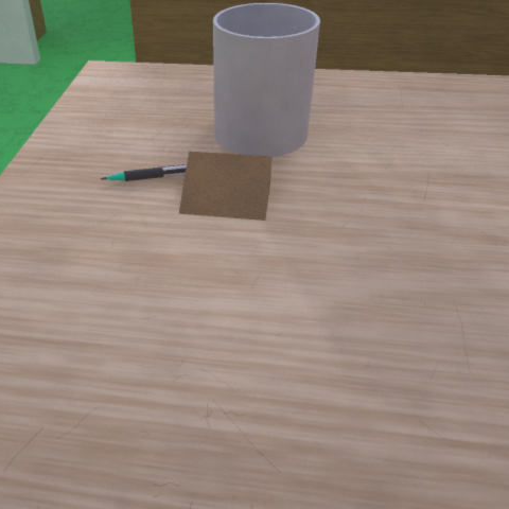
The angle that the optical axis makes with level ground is 40°.
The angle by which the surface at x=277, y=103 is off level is 90°.
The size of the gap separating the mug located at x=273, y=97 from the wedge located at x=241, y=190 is 4.6 centimeters.
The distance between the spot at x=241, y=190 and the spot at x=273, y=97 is 9.2 centimeters.
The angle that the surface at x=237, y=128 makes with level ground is 90°.
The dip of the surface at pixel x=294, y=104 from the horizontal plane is 90°.
